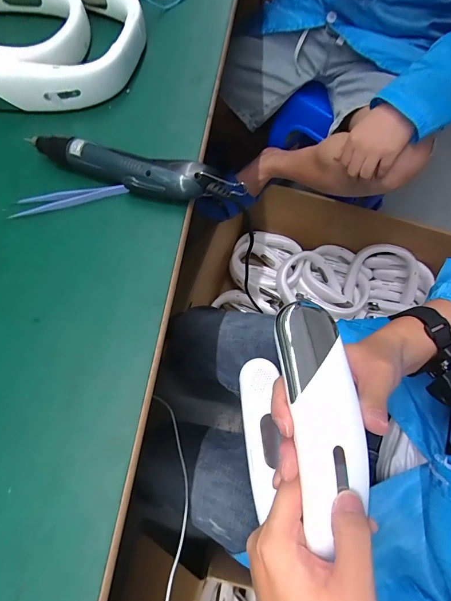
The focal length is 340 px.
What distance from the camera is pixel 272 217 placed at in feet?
3.696

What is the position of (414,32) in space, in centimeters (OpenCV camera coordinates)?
(38.4, -54.1, 68.6)

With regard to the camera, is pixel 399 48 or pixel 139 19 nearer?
pixel 139 19

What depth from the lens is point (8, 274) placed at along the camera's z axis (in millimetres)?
364

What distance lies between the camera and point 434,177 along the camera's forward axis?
1498 mm

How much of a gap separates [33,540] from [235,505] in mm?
246

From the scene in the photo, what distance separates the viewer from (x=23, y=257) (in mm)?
372

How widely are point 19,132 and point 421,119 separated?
56.0 cm

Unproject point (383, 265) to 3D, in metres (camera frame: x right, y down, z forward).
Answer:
(0.525, -0.116, 1.101)

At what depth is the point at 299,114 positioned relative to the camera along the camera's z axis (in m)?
0.970

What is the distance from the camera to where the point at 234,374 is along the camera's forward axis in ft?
1.814

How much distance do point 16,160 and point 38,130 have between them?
0.053 metres

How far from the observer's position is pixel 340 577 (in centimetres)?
18.1

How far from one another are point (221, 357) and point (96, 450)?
28.6cm

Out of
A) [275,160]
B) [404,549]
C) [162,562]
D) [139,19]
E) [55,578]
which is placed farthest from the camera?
[275,160]

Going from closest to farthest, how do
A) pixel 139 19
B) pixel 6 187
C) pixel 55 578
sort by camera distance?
pixel 55 578, pixel 6 187, pixel 139 19

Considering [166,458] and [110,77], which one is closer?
[110,77]

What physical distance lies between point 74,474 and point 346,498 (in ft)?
0.718

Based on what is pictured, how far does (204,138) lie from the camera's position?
44.1 centimetres

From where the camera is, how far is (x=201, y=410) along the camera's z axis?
1040 mm

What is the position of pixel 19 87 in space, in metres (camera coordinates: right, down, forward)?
(-0.243, -0.251, 0.419)

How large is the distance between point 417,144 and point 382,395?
19.00 inches
